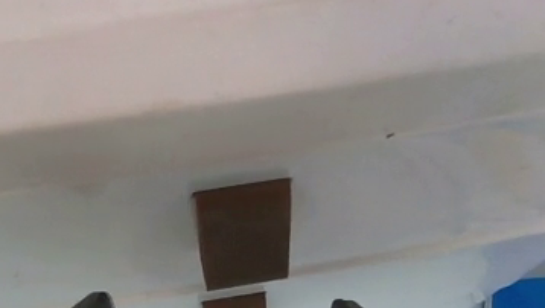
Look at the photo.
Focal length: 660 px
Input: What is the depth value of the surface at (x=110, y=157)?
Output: It's 11.5 cm away.
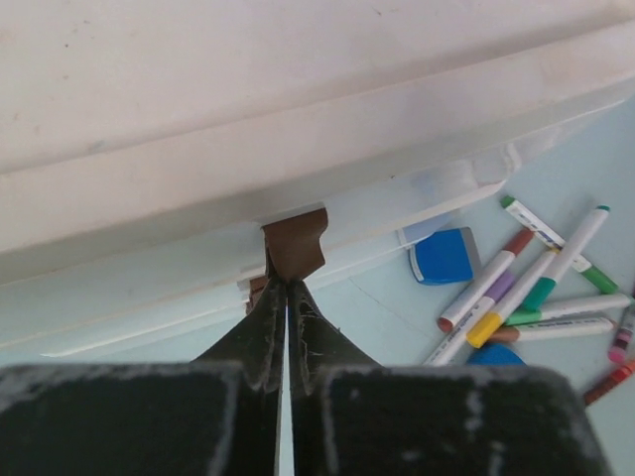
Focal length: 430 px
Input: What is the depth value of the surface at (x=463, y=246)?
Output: It's 35.4 cm away.
